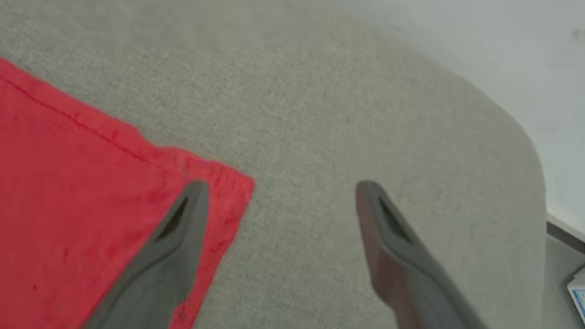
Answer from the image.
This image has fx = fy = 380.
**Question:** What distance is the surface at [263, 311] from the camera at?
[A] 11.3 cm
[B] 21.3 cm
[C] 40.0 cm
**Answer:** [B]

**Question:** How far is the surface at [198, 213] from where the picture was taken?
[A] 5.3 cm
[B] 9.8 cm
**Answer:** [B]

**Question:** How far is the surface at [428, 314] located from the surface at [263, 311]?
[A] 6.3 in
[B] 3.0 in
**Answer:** [A]

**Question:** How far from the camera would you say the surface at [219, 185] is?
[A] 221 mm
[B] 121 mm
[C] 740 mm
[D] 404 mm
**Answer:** [A]

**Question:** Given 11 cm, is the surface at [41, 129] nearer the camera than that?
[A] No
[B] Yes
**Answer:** [A]

